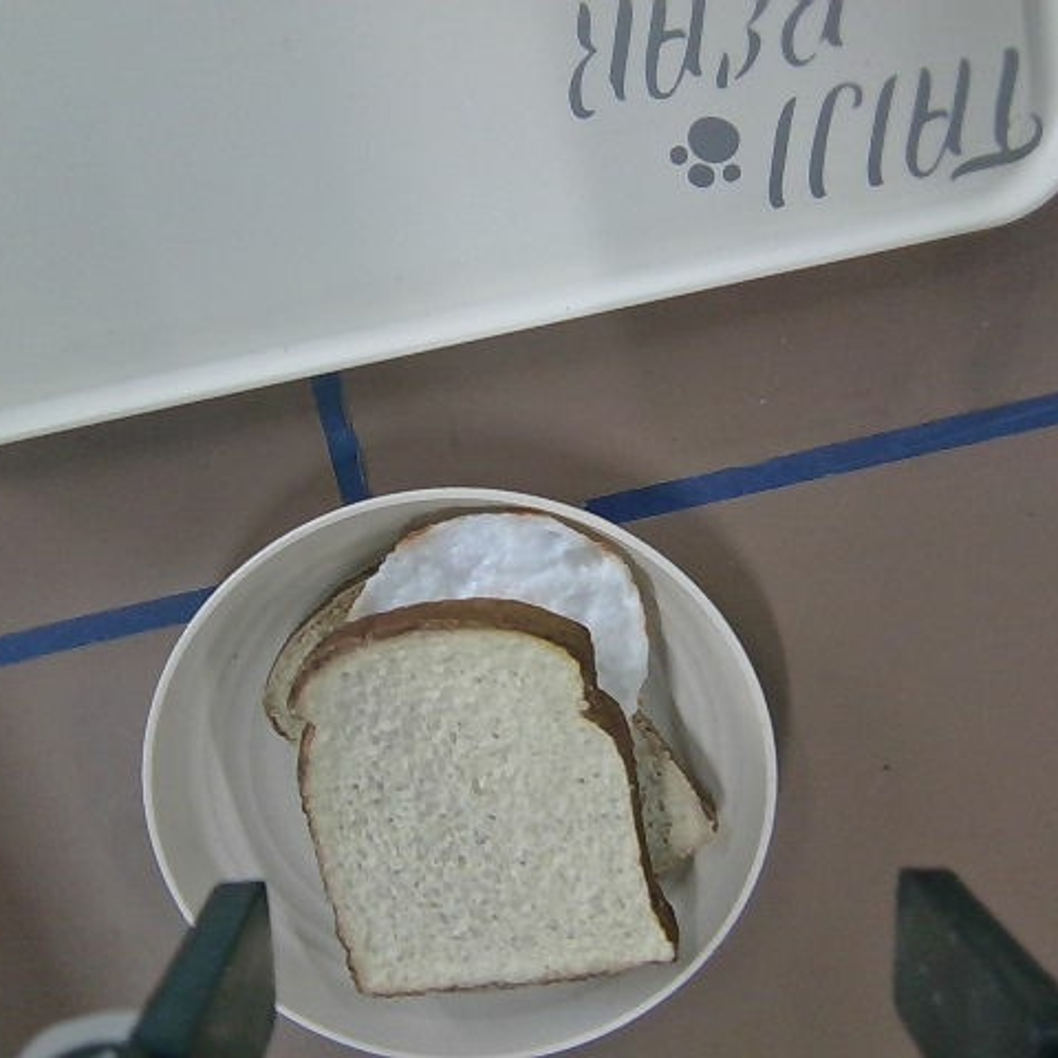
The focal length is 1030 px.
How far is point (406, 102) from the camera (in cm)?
29.8
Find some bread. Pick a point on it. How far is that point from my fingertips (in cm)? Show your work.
Where the fingertips would meet: pixel (575, 898), depth ≈ 16.0 cm
Bread: pixel (468, 781), depth ≈ 30.5 cm
Ahead = object depth − fingertip depth = 30.5 − 16.0 = 14.5 cm
Right of the fingertips ≈ -2.1 cm
Down from the fingertips ≈ 1.7 cm
Straight-line distance = √(ahead² + right² + down²) = √(14.5² + (-2.1)² + 1.7²) = 14.7 cm
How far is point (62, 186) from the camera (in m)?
0.30
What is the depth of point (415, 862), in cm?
31.9
